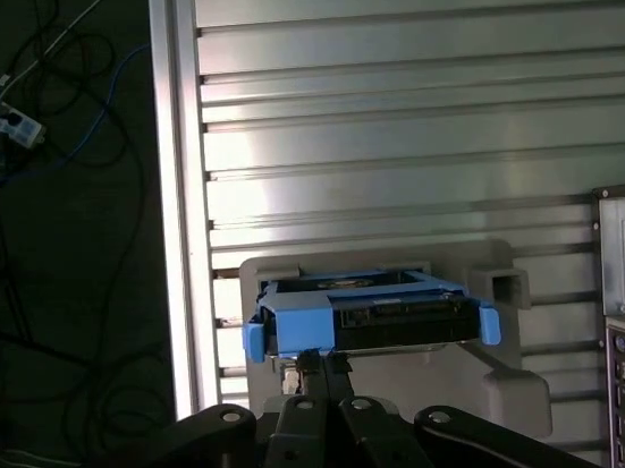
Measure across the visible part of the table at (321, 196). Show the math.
Actual size ~ 34.5 cm
Opposite edges: (163, 196), (585, 196)
Size in pixels = 585 - 163 = 422 px
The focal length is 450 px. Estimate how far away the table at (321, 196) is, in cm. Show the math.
Depth = focal length * actual size / size in pixels = 450 * 34.5 / 422 = 36.8 cm
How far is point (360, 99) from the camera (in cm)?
36.7
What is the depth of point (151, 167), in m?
1.201
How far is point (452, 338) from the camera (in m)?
0.207
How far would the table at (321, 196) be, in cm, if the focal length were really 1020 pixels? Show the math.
Depth = focal length * actual size / size in pixels = 1020 * 34.5 / 422 = 83.4 cm
